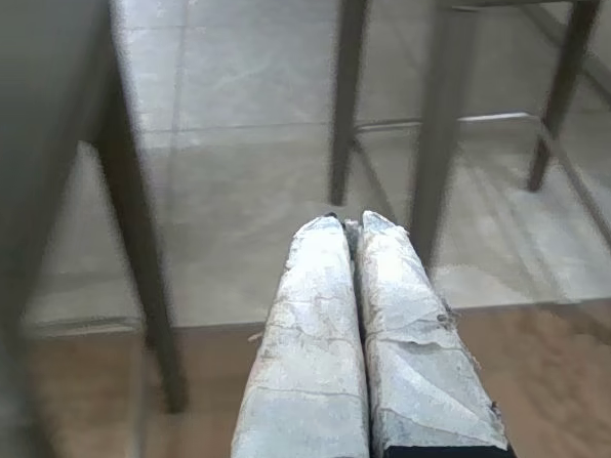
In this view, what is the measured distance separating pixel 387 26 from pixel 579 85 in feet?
1.880

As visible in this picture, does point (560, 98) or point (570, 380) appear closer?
point (570, 380)

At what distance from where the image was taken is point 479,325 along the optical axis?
3.435ft

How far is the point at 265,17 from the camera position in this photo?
201.1 cm

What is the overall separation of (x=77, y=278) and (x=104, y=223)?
0.148m

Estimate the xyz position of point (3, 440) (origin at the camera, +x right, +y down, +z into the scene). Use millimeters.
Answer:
(-123, 86, 263)

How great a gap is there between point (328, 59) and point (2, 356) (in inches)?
64.34

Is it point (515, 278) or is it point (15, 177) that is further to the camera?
point (515, 278)

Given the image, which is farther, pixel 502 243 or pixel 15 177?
pixel 502 243

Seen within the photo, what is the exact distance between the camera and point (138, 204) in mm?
658

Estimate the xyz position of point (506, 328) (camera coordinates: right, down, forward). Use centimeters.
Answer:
(31.1, 15.4, 103.5)

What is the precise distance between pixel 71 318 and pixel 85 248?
16.7 cm

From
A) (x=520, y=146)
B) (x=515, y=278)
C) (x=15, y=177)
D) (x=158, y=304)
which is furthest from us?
(x=520, y=146)

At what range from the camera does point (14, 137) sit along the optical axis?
1.148 feet

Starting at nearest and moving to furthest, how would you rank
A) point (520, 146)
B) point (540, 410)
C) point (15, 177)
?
point (15, 177) < point (540, 410) < point (520, 146)

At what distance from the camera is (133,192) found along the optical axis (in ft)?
2.121

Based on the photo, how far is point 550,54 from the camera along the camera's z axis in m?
1.812

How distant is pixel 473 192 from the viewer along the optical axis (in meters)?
1.322

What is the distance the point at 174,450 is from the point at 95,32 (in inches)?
22.75

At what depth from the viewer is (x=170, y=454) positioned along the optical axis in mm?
853

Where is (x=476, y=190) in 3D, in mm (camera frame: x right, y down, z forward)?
(334, -76, 1328)

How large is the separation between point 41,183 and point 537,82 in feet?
5.159

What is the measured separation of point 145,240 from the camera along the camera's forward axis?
2.243 ft
